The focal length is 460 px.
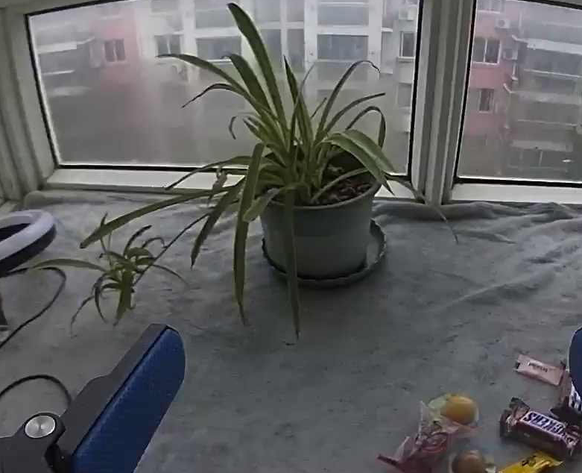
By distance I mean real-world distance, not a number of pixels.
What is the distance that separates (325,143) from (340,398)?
0.800 ft

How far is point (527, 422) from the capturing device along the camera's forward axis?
0.326 metres

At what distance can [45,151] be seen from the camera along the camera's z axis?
729 millimetres

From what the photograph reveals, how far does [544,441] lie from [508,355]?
109mm

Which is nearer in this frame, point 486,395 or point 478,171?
point 486,395

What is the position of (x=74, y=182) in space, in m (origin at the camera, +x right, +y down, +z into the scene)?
(-0.374, -0.083, 0.721)

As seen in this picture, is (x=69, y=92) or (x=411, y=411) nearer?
(x=411, y=411)

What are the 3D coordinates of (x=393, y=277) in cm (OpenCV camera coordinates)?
(11.6, 4.8, 51.7)

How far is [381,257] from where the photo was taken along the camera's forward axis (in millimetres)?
528

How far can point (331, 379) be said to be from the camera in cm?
41.3

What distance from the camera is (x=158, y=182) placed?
2.307 feet

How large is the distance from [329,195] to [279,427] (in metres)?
0.250

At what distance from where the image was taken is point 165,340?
109 mm

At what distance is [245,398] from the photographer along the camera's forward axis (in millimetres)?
402

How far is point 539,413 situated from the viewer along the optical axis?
0.346m

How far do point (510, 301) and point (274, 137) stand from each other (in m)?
0.312

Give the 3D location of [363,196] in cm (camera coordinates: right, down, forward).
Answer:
(7.2, -4.0, 45.3)

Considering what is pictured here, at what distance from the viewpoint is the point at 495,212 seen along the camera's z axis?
0.595 metres

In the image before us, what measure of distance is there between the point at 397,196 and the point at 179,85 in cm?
36.0

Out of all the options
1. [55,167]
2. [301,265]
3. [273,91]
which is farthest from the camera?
[55,167]

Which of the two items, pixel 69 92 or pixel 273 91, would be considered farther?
pixel 69 92

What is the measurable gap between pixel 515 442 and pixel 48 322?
0.503 m

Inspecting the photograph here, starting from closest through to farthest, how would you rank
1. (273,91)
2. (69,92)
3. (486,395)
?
(486,395) → (273,91) → (69,92)
